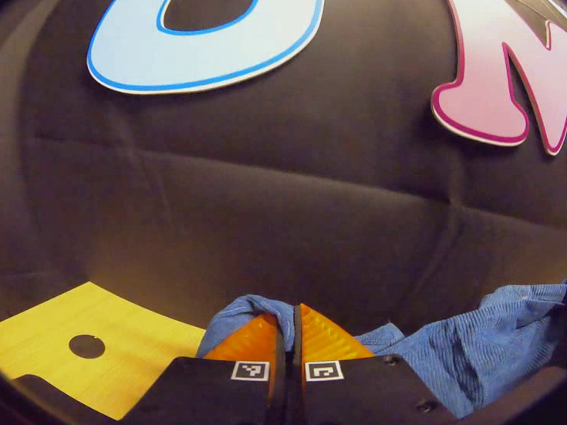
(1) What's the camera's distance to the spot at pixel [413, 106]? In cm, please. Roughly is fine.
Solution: It's about 16 cm away.
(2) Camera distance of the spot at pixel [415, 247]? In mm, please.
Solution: Maybe 208 mm.
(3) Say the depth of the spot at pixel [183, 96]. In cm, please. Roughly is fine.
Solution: 19 cm or so.
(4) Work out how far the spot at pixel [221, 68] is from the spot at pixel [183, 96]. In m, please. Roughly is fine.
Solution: Close to 0.04 m.
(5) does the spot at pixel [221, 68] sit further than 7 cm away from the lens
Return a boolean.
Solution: True
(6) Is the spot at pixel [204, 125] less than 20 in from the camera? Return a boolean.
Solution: True
